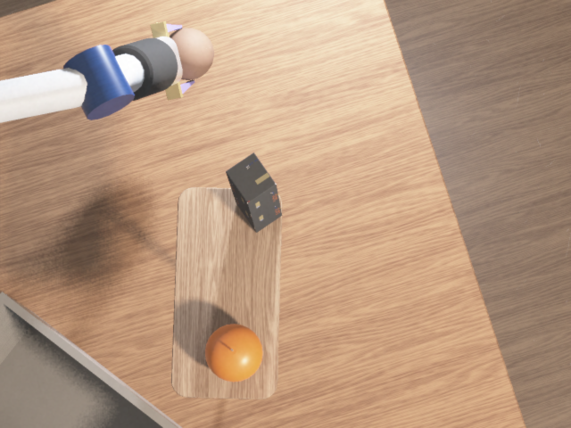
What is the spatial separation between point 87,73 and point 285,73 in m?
0.476

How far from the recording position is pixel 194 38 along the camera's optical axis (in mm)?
2189

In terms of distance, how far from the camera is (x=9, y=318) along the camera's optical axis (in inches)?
87.01

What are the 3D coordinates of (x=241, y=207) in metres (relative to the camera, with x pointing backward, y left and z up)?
(-2.042, 0.052, 0.008)

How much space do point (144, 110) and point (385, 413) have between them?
531 millimetres

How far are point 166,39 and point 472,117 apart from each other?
1102 millimetres

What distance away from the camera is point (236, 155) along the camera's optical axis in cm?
237.7

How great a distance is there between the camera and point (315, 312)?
233.8 cm

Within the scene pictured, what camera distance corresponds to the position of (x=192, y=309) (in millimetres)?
2076

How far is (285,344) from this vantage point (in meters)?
2.331

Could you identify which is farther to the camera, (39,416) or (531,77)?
(531,77)

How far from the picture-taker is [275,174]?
2371 millimetres

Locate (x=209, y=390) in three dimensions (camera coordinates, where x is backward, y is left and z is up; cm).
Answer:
(-205.9, 9.1, -21.1)

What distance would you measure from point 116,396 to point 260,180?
1.816 ft

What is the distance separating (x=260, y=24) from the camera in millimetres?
2407

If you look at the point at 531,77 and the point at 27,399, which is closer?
the point at 27,399
